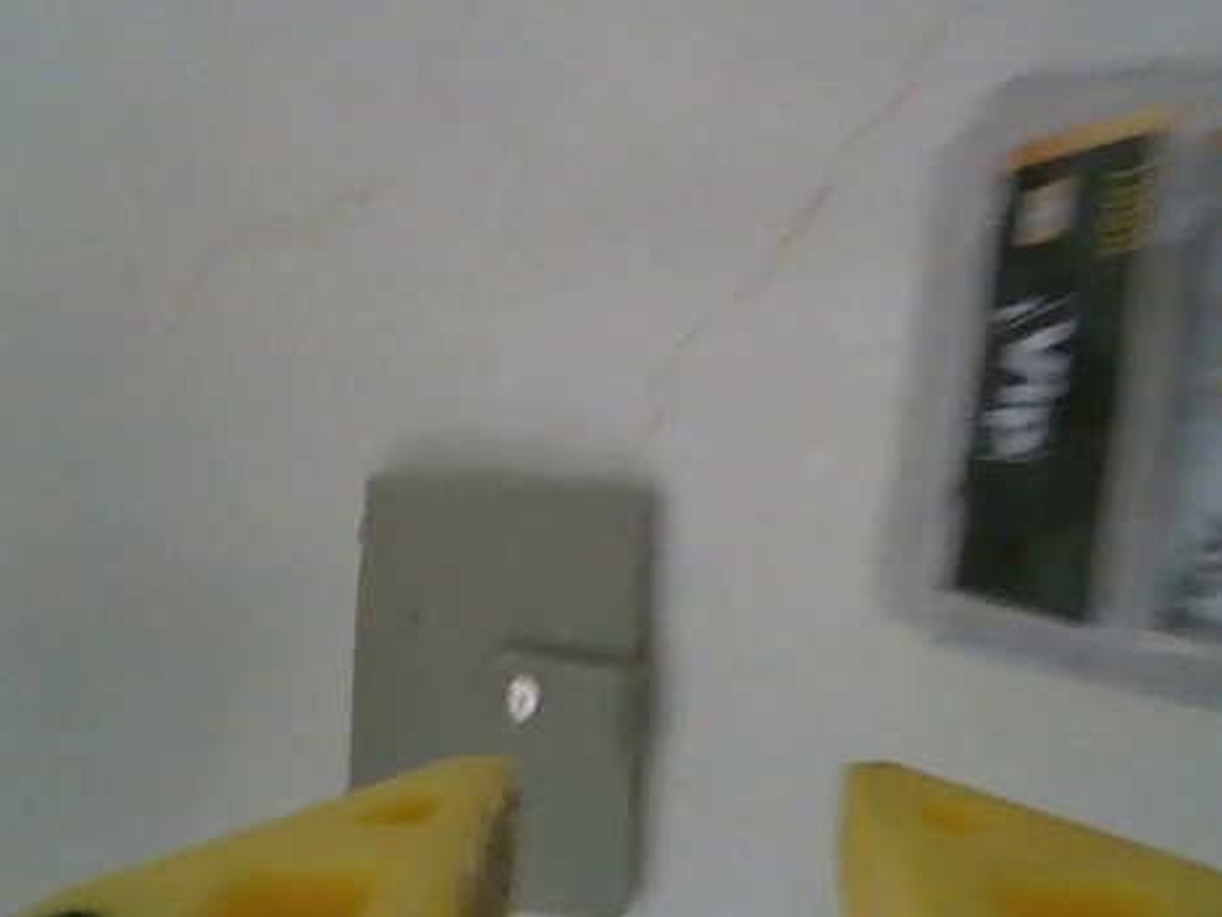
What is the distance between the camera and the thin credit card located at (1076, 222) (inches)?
Approximately 7.4 in
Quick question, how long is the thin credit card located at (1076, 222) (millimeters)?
Approximately 89 mm
